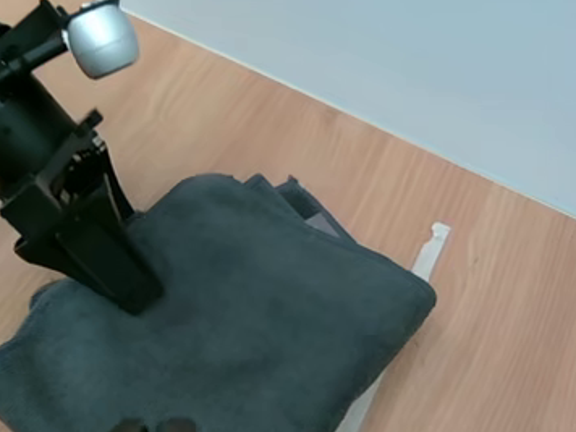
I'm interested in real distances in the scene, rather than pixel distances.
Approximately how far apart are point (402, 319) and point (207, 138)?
198mm

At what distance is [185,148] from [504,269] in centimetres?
23.7

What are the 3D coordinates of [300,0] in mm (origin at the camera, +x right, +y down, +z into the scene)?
(7, -145, 440)

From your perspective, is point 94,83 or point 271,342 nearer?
point 271,342

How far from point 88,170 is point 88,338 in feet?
0.316

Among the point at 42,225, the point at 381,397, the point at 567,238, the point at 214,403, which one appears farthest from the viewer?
the point at 567,238

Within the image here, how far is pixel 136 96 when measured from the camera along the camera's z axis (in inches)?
18.73

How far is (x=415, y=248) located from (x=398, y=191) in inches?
1.85

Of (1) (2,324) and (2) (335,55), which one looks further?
(2) (335,55)

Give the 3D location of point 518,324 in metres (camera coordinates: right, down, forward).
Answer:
(0.149, 0.071, 0.415)

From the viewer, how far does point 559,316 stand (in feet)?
1.388

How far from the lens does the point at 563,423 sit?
38.2cm

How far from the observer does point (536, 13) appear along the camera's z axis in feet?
1.232

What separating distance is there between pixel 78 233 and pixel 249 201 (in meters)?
0.134

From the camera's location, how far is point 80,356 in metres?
0.328

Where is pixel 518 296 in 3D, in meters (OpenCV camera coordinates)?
(0.152, 0.054, 0.426)

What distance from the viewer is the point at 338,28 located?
0.443 metres

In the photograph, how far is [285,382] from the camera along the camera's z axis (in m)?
0.338

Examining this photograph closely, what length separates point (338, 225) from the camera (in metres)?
0.433

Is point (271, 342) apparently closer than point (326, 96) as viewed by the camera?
Yes

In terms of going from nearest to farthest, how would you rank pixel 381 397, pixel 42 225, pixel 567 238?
pixel 42 225 < pixel 381 397 < pixel 567 238

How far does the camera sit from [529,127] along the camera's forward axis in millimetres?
432

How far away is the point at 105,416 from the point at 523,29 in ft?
1.053
